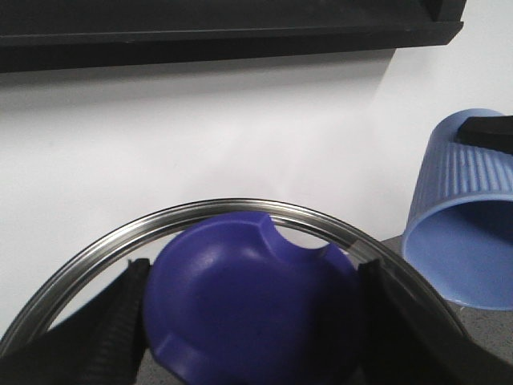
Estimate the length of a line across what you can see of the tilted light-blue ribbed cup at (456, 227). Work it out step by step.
Real span ~ 12.9 cm
Edge pixels: (456, 112), (456, 303)
Span in the image = 303 - 112 = 191 px
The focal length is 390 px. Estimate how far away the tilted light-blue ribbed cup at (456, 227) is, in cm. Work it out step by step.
Distance = focal length * real span / span in the image = 390 * 12.9 / 191 = 26.3 cm
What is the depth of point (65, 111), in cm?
32.6
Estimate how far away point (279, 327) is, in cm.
10.9
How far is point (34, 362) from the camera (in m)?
0.061
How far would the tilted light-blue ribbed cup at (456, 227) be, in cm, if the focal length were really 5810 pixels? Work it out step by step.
Distance = focal length * real span / span in the image = 5810 * 12.9 / 191 = 392.4 cm
